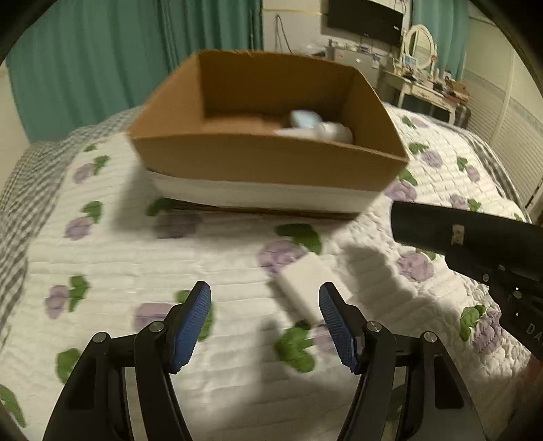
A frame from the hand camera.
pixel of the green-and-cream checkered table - no green-and-cream checkered table visible
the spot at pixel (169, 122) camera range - 6.9 in
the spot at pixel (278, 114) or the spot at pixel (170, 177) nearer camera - the spot at pixel (170, 177)
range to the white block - 6.1 in
